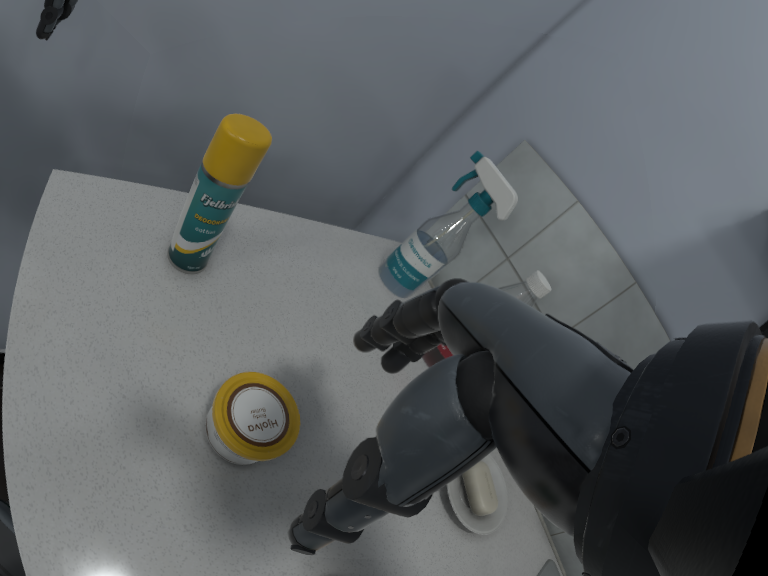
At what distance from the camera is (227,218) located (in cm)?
28.9

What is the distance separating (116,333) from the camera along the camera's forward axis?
0.23 m

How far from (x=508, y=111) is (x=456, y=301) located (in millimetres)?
584

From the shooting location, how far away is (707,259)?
320 mm

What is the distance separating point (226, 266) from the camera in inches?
14.09

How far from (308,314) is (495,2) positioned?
1.874ft

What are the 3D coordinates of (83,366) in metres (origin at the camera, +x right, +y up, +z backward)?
(-0.238, -0.062, -0.196)

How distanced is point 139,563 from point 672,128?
765 mm

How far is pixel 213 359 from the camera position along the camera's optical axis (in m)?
0.29

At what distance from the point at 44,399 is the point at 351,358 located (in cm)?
32.5

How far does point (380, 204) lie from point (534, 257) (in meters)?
0.38

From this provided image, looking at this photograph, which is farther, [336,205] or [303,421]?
[336,205]

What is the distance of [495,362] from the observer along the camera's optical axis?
0.08 m

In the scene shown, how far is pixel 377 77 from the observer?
49.2 cm

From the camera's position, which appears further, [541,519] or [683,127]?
[541,519]

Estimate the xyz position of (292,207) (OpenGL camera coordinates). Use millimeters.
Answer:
(-188, 165, -679)

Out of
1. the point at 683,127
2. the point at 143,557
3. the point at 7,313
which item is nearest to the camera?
the point at 143,557

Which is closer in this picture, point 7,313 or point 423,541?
point 423,541

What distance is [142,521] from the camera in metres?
0.16

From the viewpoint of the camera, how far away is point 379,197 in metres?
0.76

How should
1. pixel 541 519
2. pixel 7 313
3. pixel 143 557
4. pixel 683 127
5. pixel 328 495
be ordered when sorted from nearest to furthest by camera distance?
pixel 328 495, pixel 143 557, pixel 683 127, pixel 541 519, pixel 7 313

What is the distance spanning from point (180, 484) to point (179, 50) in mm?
496

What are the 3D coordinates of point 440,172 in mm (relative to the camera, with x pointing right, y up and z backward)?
(112, 229, -655)
